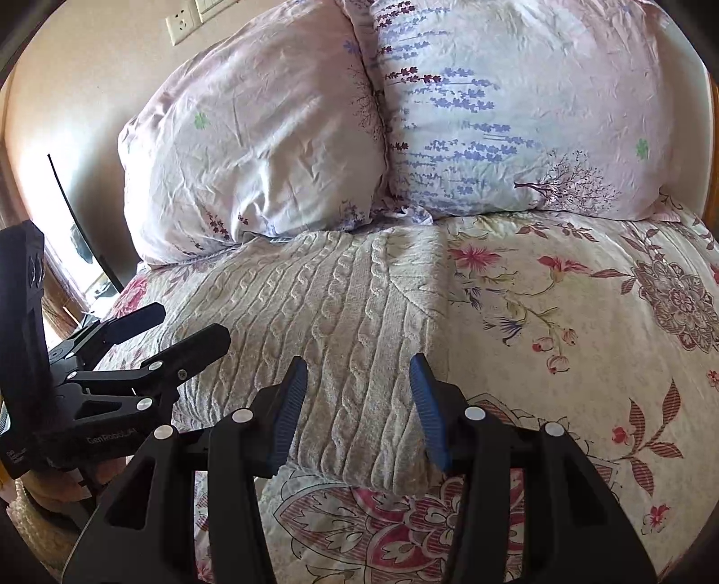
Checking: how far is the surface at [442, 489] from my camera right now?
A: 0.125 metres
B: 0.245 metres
A
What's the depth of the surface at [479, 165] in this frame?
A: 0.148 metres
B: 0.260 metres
B
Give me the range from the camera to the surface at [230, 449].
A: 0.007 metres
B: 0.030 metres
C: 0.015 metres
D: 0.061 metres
D
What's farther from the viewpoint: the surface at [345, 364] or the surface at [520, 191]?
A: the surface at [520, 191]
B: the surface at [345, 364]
A
